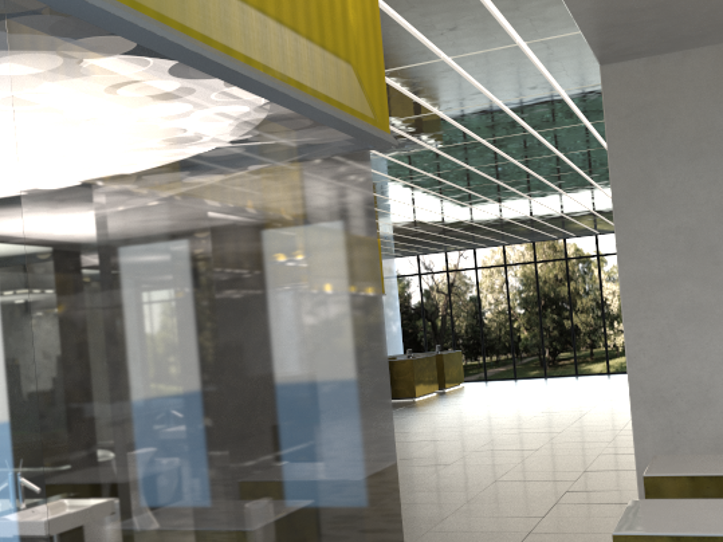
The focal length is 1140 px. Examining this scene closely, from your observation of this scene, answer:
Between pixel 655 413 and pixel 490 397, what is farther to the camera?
pixel 490 397

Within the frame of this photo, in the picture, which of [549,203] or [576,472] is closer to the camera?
[576,472]

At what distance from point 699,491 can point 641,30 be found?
4.66 m

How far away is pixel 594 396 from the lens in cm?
3960

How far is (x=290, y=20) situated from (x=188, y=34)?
1488 mm

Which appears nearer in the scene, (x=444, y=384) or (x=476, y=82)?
(x=476, y=82)

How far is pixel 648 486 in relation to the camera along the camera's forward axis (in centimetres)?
1110

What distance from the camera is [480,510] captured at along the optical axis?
1690cm

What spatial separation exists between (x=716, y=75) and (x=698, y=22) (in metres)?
1.34

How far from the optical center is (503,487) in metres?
19.2

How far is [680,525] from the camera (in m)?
8.44

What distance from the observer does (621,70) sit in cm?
1431

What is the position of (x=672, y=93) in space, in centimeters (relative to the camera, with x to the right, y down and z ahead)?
(319, -190, 1417)

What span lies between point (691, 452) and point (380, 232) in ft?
88.7

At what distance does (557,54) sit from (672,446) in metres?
5.15

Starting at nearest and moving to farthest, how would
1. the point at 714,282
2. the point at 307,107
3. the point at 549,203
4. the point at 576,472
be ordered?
1. the point at 307,107
2. the point at 714,282
3. the point at 576,472
4. the point at 549,203

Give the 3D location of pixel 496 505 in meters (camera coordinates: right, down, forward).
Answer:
(1.81, 3.34, 17.34)

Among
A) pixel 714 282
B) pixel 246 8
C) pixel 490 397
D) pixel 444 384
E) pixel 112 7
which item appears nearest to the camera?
pixel 112 7

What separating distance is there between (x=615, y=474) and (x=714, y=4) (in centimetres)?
987

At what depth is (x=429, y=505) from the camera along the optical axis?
1758 centimetres

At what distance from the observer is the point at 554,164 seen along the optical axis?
27379 millimetres

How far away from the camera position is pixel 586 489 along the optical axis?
1860 cm

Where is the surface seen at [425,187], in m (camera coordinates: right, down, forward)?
(1.36, -1.96, 28.89)
